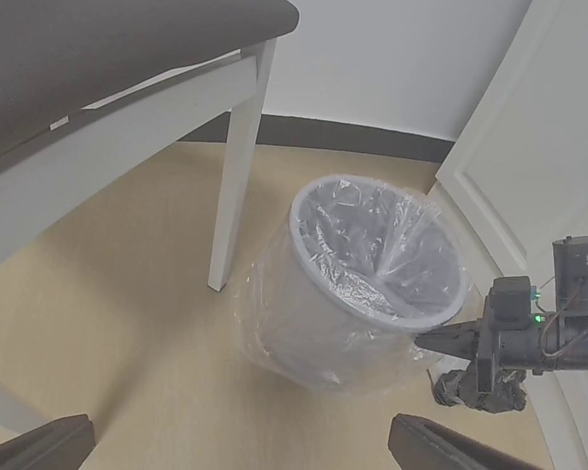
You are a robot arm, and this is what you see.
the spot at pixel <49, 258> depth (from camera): 49 cm
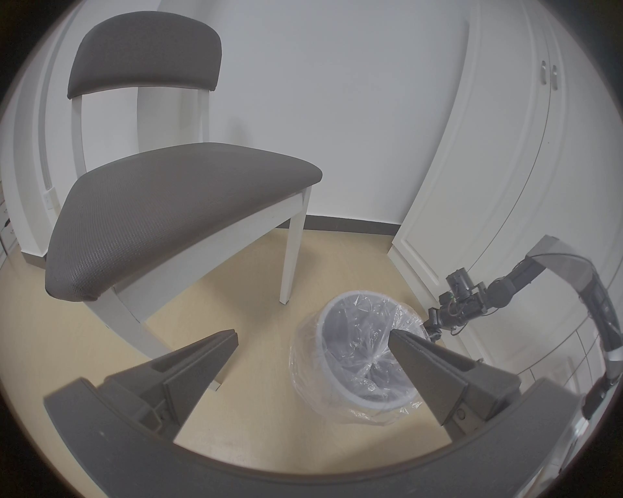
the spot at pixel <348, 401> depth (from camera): 18 cm
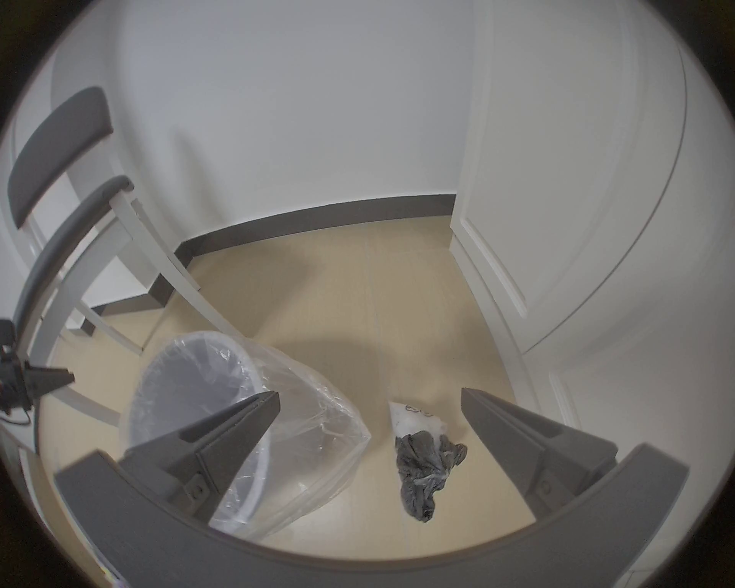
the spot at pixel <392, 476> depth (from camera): 27 cm
